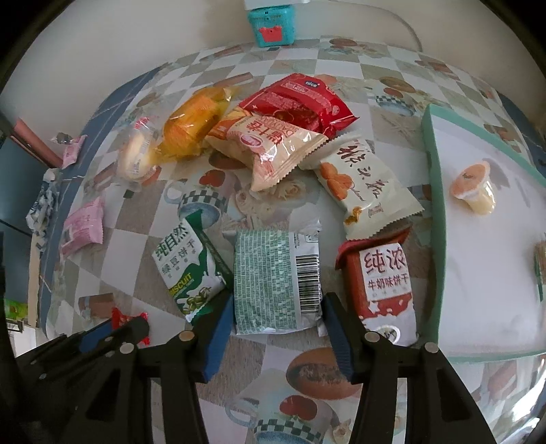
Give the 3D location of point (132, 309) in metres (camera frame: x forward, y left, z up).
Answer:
(0.155, 0.135, -0.064)

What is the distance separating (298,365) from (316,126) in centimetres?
18.1

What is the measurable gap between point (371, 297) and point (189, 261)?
0.381 ft

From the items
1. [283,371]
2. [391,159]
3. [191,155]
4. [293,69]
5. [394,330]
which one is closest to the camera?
[394,330]

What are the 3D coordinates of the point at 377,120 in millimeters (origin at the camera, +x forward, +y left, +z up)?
(173, -104, 125)

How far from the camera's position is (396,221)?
0.131 m

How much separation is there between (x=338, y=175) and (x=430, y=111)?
13.2cm

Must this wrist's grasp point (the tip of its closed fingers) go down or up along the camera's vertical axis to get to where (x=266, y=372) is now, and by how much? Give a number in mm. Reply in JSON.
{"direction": "down", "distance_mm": 54}

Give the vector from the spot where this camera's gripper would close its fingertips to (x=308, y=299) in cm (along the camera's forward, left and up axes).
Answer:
(-2.1, -1.6, 0.5)

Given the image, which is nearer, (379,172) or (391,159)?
(379,172)

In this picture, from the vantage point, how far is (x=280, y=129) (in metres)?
0.137

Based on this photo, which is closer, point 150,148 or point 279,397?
point 279,397

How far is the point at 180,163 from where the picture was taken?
195 millimetres

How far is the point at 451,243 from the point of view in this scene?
4.93 inches

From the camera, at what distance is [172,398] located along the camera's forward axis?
0.043 m

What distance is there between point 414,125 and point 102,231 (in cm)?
36.6

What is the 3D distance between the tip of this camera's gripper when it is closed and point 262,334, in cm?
3.0

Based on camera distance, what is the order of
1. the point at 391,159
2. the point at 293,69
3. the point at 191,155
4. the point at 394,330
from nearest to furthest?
the point at 394,330, the point at 391,159, the point at 191,155, the point at 293,69

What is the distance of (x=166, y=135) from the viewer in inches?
6.17

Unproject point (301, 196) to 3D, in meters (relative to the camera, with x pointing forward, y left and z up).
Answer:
(0.160, -0.019, 0.035)

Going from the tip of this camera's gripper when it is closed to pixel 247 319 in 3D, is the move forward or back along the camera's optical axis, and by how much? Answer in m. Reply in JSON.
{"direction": "back", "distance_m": 0.020}

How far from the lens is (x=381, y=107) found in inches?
7.02

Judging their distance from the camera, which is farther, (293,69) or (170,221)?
(293,69)

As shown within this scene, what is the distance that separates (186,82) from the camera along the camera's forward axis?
0.264 m

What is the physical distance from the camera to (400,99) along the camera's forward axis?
0.590 ft

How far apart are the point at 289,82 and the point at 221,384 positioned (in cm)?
25.8

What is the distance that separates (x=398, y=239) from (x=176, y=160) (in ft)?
0.722
